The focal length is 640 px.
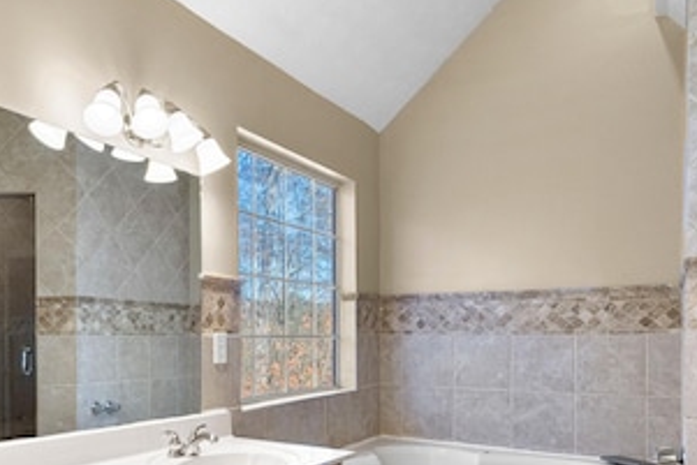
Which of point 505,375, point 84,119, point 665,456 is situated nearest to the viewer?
point 84,119

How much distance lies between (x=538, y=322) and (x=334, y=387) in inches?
40.9

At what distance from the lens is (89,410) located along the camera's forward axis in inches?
69.0

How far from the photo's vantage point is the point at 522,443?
3.27 m

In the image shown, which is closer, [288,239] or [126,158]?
[126,158]

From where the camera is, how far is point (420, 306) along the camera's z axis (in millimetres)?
3599

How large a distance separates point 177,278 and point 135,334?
30 cm

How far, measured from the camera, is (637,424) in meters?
3.11

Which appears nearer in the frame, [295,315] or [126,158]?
[126,158]

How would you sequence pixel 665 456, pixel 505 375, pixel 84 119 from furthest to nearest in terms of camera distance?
pixel 505 375 → pixel 665 456 → pixel 84 119

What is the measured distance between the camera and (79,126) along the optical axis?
1900 mm

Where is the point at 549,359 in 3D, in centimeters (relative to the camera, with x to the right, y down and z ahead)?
(94, 64, 329)

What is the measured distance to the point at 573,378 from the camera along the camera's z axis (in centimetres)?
323

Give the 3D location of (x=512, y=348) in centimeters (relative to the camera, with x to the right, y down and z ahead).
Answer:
(79, 60, 337)

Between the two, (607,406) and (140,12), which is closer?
(140,12)

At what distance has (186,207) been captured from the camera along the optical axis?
2309 mm

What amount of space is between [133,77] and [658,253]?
242 cm

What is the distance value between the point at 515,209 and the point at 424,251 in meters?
0.48

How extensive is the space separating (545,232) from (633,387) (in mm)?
821

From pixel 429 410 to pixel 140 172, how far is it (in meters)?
2.11

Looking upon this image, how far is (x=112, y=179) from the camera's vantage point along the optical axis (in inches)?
78.6

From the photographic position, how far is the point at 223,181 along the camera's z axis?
2.52 metres

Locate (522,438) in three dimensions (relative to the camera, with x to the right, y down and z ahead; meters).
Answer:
(0.83, 1.03, 3.28)
